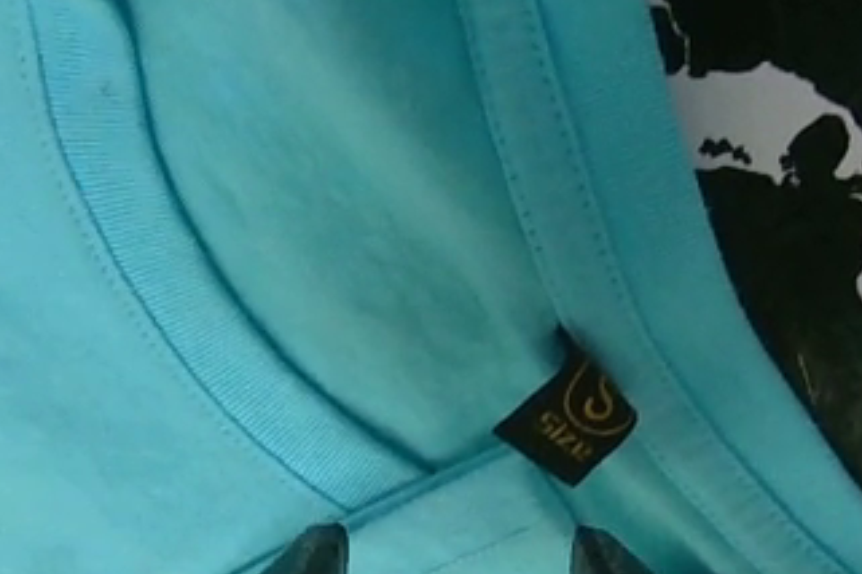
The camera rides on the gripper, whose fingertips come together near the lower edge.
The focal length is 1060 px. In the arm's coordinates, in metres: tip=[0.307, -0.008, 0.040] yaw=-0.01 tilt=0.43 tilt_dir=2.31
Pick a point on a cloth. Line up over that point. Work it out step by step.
Cloth: pixel (124, 156)
Where the gripper would land: (502, 459)
Offset right in the picture ≈ -0.061 m
Offset up in the picture ≈ 0.044 m
Picture right, in the arm's axes = (cos(yaw), sin(yaw)) = (cos(-0.01), sin(-0.01)) = (1.000, -0.010)
Picture up, in the arm's axes = (-sin(yaw), cos(yaw)) = (0.010, 1.000)
Move = offset right × picture right + offset up × picture up = -0.061 × (1.000, -0.010) + 0.044 × (0.010, 1.000) = (-0.061, 0.045) m
Target = tip + move = (0.307, -0.008) + (-0.061, 0.045) = (0.246, 0.037) m
Distance to move = √((-0.061)² + 0.045²) = 0.076 m
Lined up before moving (within 0.02 m)? 0.076 ≥ 0.02, so no
